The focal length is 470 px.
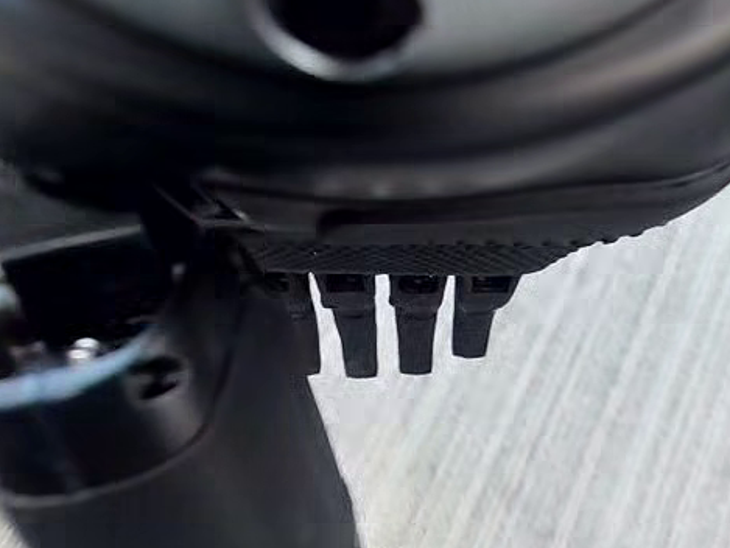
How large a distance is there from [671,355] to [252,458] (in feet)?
2.16

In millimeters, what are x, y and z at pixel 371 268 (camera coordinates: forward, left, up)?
(83, -1, 1)

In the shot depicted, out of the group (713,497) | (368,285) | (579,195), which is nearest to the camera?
(579,195)

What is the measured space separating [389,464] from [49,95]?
0.61 metres

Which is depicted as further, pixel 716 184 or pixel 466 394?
pixel 466 394

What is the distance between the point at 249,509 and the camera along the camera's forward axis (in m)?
0.06

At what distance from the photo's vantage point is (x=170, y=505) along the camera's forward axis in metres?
0.06

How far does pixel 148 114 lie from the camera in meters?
0.06

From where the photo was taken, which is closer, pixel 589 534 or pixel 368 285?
pixel 368 285

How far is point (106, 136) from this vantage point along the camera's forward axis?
5.8 centimetres

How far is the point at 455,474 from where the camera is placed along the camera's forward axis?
58.0 centimetres

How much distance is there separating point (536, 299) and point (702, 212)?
0.855ft

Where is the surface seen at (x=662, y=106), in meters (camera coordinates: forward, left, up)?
(0.060, -0.038, 0.022)

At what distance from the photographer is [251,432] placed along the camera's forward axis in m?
0.06

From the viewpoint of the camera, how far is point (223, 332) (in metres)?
0.06

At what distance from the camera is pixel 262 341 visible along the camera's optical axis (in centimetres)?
6.7

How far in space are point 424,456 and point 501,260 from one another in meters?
0.57

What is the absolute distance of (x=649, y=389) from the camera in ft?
1.85

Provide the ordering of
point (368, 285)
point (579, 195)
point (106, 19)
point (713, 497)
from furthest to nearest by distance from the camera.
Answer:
point (713, 497) → point (368, 285) → point (579, 195) → point (106, 19)

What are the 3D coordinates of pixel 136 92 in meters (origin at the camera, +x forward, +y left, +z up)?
(0.055, 0.024, 0.019)

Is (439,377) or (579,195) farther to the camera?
(439,377)

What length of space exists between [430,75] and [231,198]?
2.9 cm
